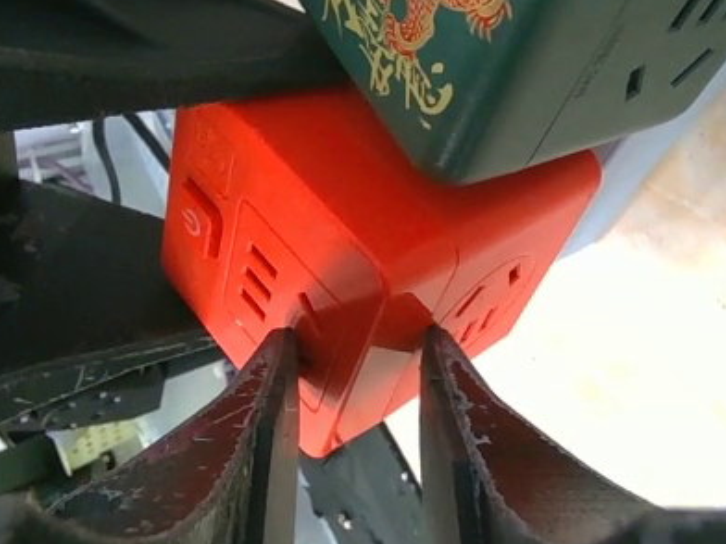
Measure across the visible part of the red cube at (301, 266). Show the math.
Real span ≈ 7.8 cm
Endpoints: (165, 233), (517, 319)
Apparent span = sqrt((517 - 165)^2 + (319 - 233)^2) = 362 px
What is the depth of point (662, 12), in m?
0.108
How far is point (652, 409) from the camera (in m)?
0.216
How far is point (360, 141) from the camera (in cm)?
13.8
